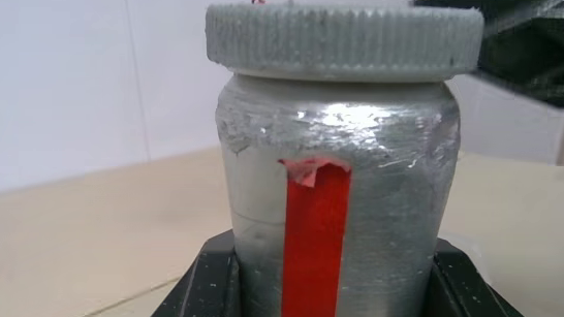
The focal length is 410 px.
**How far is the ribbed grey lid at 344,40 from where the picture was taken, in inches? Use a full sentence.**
The distance from the camera to the ribbed grey lid at 344,40 is 2.2 in.

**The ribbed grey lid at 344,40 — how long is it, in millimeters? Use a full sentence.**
The longest measurement of the ribbed grey lid at 344,40 is around 42 mm.

